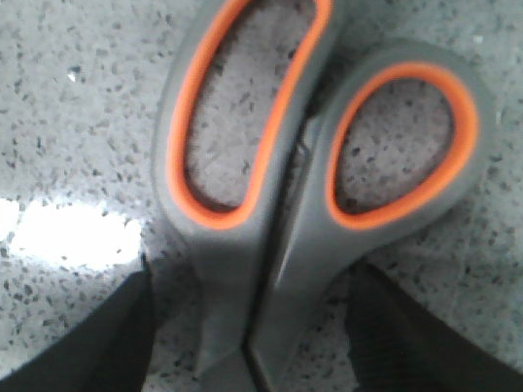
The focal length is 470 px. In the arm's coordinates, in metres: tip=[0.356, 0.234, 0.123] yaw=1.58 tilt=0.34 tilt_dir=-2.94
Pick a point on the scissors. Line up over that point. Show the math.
Scissors: pixel (246, 351)
Going straight down, the gripper lands at: (258, 302)
Gap right in the picture ≈ -0.003 m
Gap up in the picture ≈ -0.014 m
Picture right, in the arm's axes = (cos(yaw), sin(yaw)) = (cos(1.58), sin(1.58)) = (-0.009, 1.000)
Picture up, in the arm's axes = (-sin(yaw), cos(yaw)) = (-1.000, -0.009)
Move = gap right × picture right + gap up × picture up = -0.003 × (-0.009, 1.000) + (-0.014) × (-1.000, -0.009) = (0.014, -0.003) m
New position = tip + move = (0.356, 0.234) + (0.014, -0.003) = (0.370, 0.231) m
Length of the move = √(0.014² + (-0.003)²) = 0.014 m
Lined up to begin with (within 0.02 m)? 0.014 < 0.02, so yes
